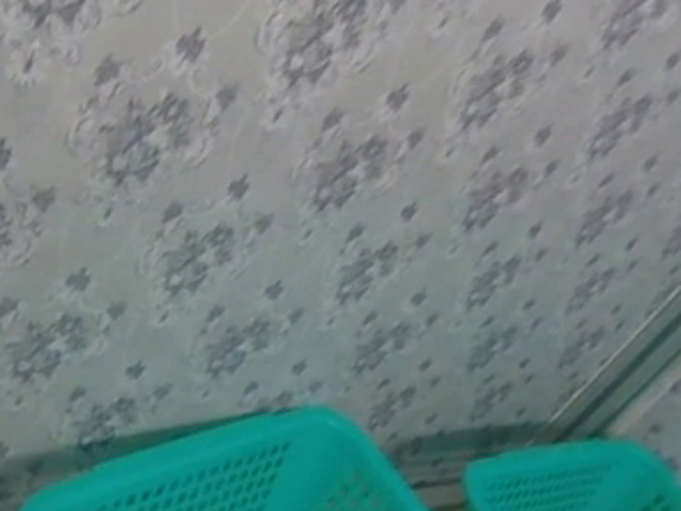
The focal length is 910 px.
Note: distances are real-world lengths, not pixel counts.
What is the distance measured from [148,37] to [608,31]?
25.1 centimetres

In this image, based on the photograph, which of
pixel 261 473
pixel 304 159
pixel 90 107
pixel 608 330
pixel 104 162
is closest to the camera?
pixel 90 107

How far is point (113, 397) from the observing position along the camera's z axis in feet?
1.636

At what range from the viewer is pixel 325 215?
18.64 inches

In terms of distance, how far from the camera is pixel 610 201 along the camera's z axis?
60.2cm

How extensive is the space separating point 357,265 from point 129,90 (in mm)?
196

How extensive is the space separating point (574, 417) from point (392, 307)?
340mm

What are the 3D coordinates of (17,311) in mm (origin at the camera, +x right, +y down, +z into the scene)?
(-151, 26, 417)

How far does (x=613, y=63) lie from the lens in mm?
499

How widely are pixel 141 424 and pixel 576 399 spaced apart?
1.456 feet

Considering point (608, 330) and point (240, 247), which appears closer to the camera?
point (240, 247)

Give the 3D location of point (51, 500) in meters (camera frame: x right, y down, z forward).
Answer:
(-0.146, 0.124, 0.446)

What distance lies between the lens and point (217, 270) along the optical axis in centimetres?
46.4

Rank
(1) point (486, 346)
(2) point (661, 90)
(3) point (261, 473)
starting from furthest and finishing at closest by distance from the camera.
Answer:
(1) point (486, 346) → (3) point (261, 473) → (2) point (661, 90)

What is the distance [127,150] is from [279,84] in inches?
2.82

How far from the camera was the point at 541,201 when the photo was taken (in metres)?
0.564

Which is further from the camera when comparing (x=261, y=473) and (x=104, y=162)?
(x=261, y=473)

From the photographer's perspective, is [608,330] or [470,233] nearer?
[470,233]

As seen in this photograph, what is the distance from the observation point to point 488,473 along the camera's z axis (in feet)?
2.139

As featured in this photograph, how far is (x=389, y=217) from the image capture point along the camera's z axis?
501 millimetres

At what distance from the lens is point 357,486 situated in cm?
60.1

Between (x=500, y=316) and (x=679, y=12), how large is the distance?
0.239 metres

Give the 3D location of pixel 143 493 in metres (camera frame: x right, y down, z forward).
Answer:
(-0.111, 0.134, 0.498)
